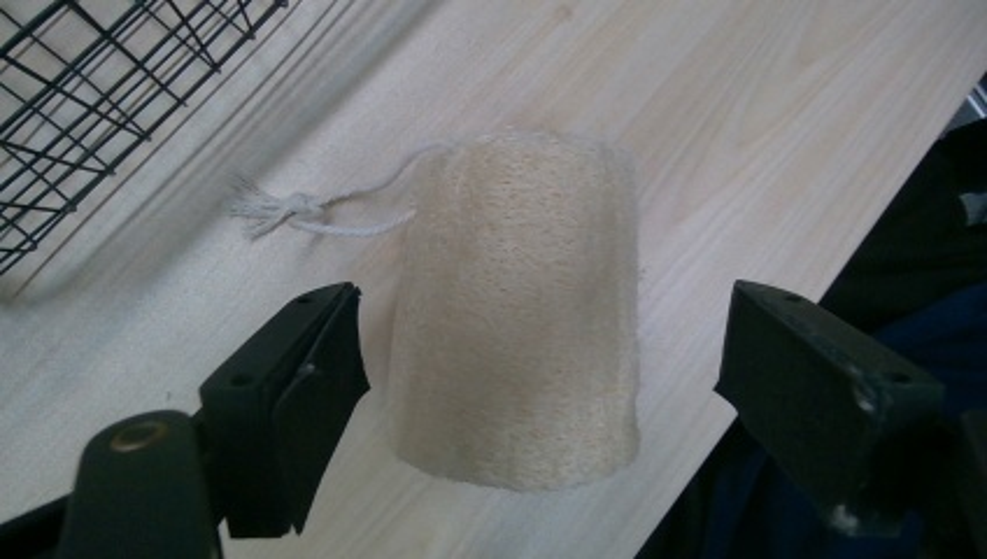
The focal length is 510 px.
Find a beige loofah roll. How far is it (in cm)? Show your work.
Pixel: (513, 390)
Edge pixels: (512, 133), (512, 487)
Apparent span = 487 - 133 = 354 px
Physical span ≈ 7.7 cm
Distance from the camera = focal length · physical span / apparent span = 510 · 7.7 / 354 = 11.1 cm
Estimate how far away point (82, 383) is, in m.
0.140
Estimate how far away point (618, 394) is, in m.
0.116
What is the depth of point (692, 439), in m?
0.192
